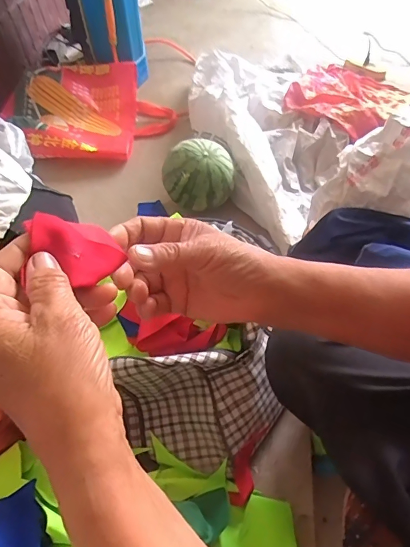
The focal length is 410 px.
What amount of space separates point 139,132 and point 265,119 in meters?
0.372

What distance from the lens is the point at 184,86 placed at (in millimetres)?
1350

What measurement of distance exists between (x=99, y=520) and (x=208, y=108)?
1.077m

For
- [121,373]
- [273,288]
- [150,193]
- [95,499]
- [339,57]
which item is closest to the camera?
[95,499]

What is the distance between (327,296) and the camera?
31.3cm

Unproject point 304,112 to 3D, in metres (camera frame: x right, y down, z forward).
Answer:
(0.273, -0.440, 1.122)

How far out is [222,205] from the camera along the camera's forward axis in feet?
3.490

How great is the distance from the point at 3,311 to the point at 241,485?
1.839ft

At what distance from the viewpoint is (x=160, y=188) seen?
3.480 ft

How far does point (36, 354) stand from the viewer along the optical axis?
18.9 centimetres

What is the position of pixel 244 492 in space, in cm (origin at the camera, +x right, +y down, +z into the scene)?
(6.2, 34.2, 64.0)

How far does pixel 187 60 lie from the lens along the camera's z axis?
145.7 cm

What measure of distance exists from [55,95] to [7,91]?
0.174 metres

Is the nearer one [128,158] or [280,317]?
[280,317]

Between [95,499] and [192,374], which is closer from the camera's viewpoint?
[95,499]

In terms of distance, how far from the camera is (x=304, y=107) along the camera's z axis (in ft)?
3.732

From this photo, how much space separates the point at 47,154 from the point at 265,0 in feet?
4.162

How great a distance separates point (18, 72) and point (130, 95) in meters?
0.370

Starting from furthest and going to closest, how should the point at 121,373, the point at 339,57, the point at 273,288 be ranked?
the point at 339,57 → the point at 121,373 → the point at 273,288

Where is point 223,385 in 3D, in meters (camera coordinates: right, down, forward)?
(0.028, 0.171, 0.629)

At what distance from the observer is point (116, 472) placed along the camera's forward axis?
18.4 cm

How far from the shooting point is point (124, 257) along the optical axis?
27.2 cm

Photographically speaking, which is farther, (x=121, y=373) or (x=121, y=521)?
(x=121, y=373)
